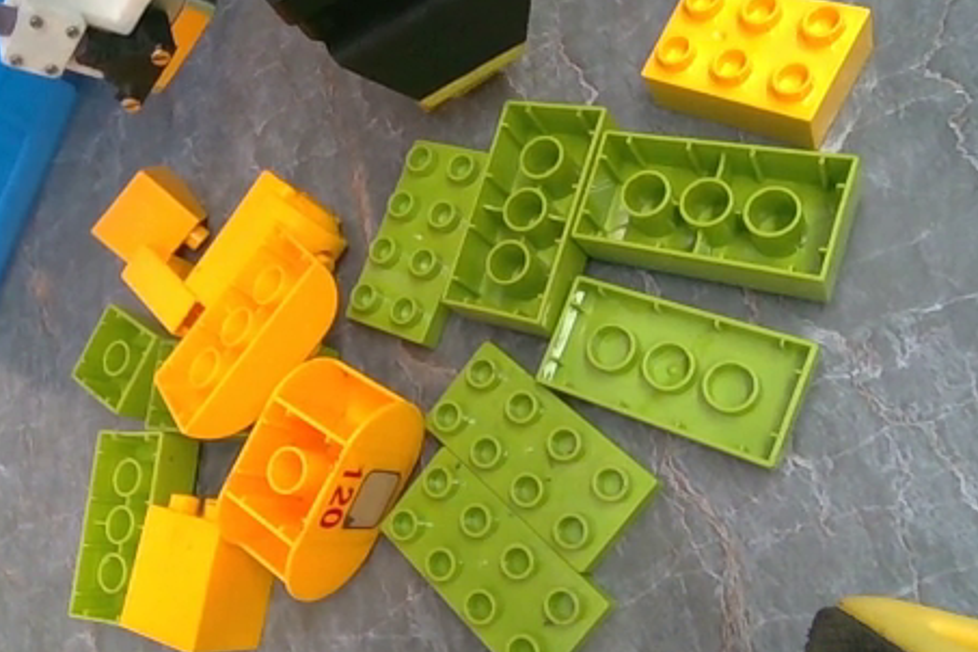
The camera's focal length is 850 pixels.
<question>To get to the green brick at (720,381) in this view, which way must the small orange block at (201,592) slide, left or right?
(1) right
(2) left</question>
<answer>1</answer>
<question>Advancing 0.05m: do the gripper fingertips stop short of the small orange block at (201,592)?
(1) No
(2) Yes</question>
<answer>2</answer>
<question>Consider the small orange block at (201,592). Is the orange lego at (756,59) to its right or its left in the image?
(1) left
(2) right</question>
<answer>2</answer>
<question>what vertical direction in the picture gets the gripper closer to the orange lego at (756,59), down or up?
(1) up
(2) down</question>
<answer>1</answer>
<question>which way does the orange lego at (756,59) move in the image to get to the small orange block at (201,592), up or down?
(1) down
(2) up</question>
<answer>1</answer>
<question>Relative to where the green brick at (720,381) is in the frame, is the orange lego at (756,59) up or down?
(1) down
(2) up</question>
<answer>2</answer>
